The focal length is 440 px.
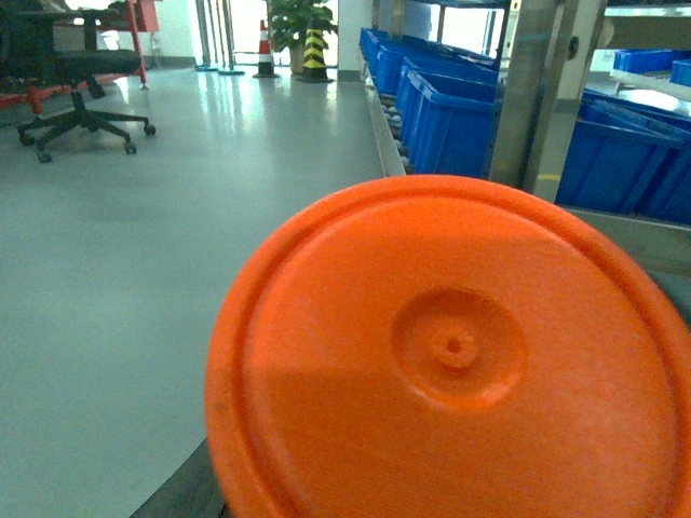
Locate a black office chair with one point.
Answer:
(76, 97)

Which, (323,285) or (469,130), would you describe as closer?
(323,285)

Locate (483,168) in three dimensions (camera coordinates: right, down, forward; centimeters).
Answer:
(22.7, -17.9, 76.6)

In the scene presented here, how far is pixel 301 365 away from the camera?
7.5 centimetres

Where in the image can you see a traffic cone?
[265, 49]

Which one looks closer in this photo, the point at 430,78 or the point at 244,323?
the point at 244,323

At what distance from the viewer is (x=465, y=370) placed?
2.91 inches

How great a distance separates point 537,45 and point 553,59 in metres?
0.041

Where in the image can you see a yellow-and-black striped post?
[314,49]

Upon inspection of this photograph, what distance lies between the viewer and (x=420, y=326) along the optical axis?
0.256ft

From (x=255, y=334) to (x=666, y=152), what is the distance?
3.212ft

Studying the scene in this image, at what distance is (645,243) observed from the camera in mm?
865

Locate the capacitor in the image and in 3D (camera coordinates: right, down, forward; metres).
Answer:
(454, 357), at (0.017, 0.015, 0.074)

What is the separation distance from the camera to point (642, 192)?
0.898 metres

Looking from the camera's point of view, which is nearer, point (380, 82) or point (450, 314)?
point (450, 314)

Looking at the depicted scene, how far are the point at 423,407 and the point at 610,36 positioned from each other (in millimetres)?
695

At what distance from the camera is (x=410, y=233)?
3.23 inches

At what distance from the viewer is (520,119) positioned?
0.677 meters

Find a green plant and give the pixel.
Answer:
(297, 16)

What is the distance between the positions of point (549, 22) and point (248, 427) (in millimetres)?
712

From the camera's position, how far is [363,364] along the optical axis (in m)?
0.075

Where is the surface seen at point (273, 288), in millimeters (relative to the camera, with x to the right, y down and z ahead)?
(-15, 3, 80)
